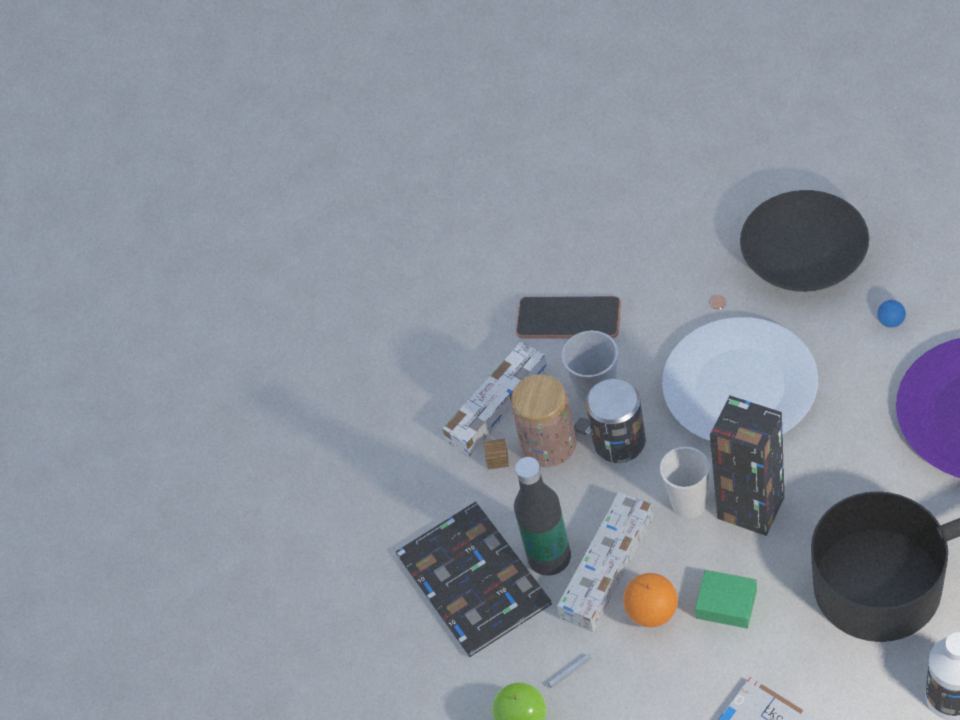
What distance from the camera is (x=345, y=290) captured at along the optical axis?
2815 mm

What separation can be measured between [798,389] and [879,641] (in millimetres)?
395

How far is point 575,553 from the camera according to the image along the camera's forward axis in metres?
2.49

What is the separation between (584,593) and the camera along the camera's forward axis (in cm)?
241.2

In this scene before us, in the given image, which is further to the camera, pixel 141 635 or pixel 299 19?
pixel 299 19

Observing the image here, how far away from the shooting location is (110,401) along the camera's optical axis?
108.70 inches

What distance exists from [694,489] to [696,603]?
0.15 metres

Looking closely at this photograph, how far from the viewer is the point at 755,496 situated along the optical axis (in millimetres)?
2391

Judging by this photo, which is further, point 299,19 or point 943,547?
point 299,19

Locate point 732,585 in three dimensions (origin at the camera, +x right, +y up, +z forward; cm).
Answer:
(32.9, -29.4, 239.7)

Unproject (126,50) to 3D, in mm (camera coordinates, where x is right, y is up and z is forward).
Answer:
(-613, 537, 3194)

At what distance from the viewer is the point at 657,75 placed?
2972mm

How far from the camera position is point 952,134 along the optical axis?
2.81 metres

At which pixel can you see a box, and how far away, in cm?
(726, 599), 238.7 cm

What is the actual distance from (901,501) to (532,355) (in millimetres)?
576

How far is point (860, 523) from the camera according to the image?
7.960 ft

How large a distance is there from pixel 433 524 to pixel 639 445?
1.003 ft

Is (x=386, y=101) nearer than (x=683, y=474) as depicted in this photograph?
No
